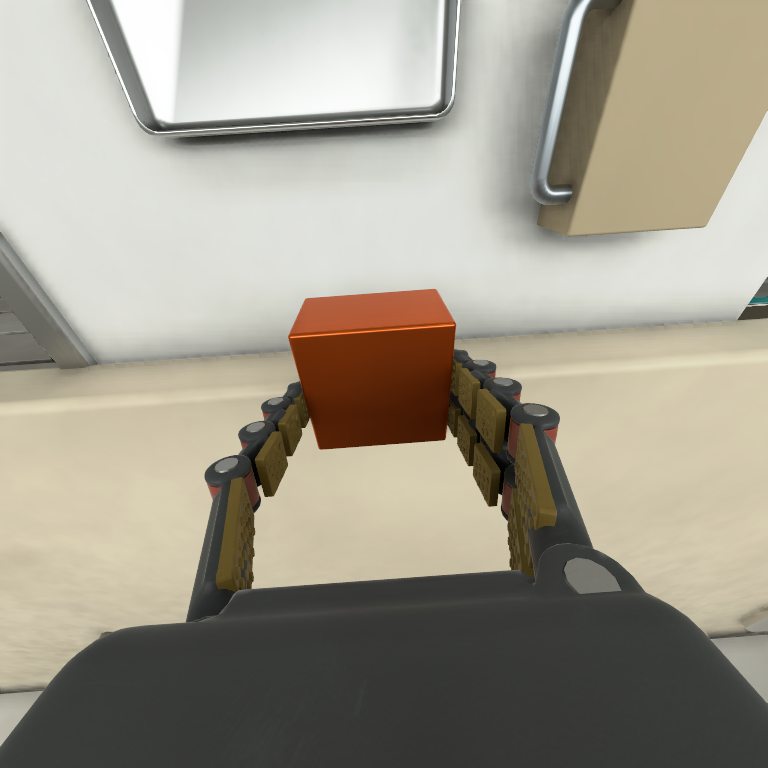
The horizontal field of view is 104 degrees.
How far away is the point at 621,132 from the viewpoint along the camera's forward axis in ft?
0.59

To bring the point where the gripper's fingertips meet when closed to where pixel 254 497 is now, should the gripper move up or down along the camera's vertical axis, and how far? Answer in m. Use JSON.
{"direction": "down", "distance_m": 0.031}

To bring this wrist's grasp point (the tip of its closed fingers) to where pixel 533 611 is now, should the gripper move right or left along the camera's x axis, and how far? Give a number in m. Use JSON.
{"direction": "right", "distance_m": 0.024}

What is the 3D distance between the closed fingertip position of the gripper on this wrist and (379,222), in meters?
0.16

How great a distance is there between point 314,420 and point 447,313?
9.3cm

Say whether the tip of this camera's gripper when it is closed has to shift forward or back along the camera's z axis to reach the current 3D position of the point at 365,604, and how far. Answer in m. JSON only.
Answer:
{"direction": "back", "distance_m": 0.121}

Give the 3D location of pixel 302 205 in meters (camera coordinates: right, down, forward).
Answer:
(-0.064, -0.140, 0.236)

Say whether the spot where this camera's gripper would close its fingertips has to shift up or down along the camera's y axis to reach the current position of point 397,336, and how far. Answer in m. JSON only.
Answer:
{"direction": "up", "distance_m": 0.033}

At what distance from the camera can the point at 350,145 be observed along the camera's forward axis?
216 millimetres

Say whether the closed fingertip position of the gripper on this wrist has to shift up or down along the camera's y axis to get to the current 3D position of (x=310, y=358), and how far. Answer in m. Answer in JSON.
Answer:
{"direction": "up", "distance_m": 0.022}

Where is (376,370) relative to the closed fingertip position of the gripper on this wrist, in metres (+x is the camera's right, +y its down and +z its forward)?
(-0.001, -0.017, -0.015)

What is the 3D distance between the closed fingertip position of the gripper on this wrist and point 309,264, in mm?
161

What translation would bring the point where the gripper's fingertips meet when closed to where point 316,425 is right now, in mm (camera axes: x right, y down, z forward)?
(-36, 14, 5)

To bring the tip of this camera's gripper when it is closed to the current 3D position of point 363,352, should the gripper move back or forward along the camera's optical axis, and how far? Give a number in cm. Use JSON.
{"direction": "back", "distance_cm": 2.2}

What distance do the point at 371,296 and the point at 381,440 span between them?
0.09 m

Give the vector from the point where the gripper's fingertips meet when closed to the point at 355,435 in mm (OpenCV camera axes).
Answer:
(-14, 21, 11)

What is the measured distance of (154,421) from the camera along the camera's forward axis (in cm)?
27.0

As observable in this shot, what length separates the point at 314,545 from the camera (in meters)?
0.42

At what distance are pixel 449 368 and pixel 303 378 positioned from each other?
0.247 ft

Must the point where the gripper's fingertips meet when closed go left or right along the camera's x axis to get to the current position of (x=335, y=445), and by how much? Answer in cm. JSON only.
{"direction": "left", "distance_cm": 2.7}
